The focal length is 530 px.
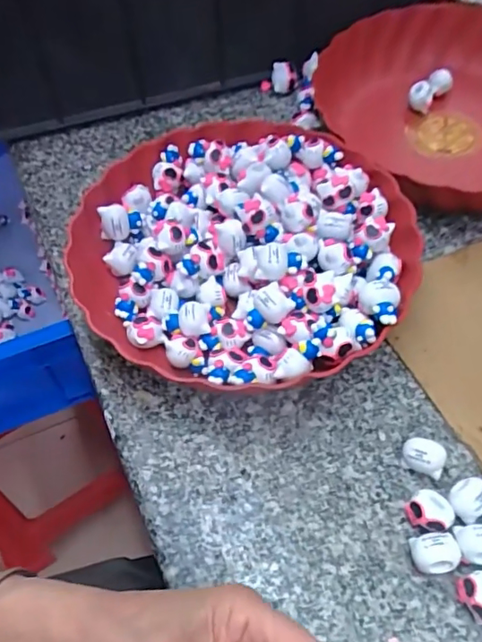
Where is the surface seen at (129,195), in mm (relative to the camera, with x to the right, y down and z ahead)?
(-86, -94, 422)

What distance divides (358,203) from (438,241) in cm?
8.3

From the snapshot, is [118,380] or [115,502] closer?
[118,380]

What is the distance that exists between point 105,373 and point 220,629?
20.8cm

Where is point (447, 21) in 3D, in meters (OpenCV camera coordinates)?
(0.193, -0.277, 0.537)

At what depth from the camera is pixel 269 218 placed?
37.4cm

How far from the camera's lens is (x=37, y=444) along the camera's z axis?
1129mm

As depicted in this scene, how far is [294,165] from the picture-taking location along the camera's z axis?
427 mm

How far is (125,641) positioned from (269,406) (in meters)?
0.184

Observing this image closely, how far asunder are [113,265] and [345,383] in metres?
0.194

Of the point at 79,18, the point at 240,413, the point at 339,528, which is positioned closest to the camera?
the point at 339,528

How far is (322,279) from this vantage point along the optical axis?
0.352 m

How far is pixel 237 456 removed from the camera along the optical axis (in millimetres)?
338

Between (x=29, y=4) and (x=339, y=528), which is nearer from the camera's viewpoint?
(x=339, y=528)

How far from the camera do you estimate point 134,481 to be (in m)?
0.330

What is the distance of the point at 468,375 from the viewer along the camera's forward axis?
364 mm

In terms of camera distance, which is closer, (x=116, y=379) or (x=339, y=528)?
(x=339, y=528)

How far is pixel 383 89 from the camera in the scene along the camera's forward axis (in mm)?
545

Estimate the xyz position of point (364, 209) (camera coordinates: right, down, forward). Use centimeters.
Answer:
(9.0, -7.9, 40.2)

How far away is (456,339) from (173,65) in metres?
0.426

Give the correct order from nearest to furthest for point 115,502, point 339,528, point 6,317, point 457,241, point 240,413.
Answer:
1. point 339,528
2. point 240,413
3. point 457,241
4. point 6,317
5. point 115,502

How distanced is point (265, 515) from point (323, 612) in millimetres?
64

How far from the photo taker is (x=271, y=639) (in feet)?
0.693
